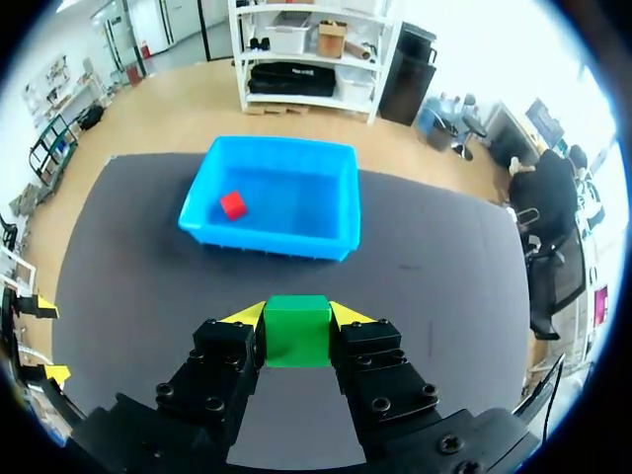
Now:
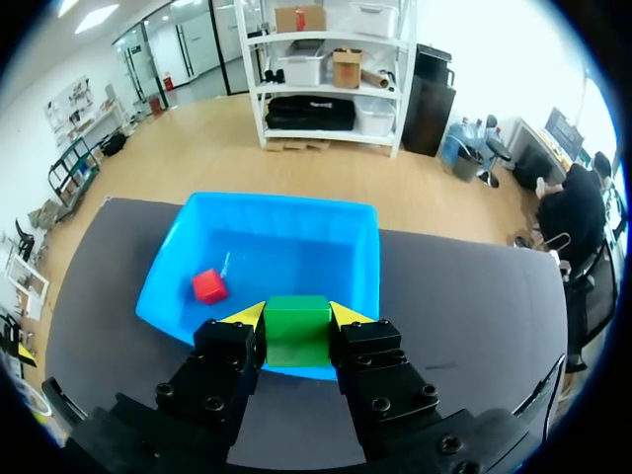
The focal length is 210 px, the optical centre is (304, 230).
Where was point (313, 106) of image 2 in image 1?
[295, 72]
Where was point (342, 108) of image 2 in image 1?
[323, 75]
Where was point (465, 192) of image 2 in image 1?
[438, 161]
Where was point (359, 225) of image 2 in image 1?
[343, 162]
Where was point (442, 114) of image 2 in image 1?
[421, 87]
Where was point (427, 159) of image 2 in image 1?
[402, 128]
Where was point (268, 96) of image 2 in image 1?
[251, 62]
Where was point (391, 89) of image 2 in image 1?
[372, 61]
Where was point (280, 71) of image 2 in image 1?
[266, 39]
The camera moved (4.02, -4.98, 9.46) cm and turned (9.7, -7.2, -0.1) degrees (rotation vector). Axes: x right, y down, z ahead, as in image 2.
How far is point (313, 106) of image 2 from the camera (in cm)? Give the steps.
Same point in image 1: (295, 72)
Lens distortion: too large to triangulate
Depth ≈ 145.5 cm
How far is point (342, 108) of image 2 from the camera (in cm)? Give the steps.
Same point in image 1: (323, 75)
Lens distortion: too large to triangulate
Depth ≈ 144.2 cm
